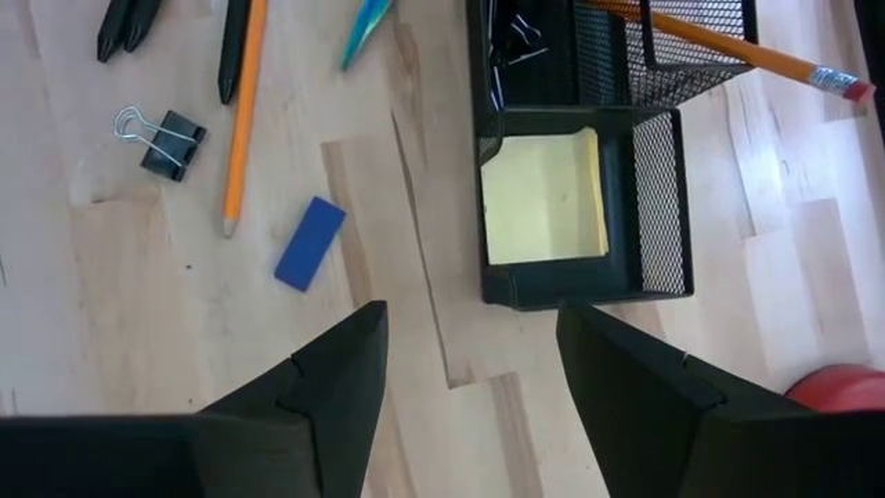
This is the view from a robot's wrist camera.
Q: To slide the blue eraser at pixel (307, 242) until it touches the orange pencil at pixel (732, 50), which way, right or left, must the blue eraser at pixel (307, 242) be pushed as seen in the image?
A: right
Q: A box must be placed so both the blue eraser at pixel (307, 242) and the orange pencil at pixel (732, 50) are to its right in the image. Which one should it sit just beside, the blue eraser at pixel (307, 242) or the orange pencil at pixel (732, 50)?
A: the blue eraser
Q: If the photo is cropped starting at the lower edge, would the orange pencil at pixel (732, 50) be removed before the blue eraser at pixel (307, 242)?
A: no
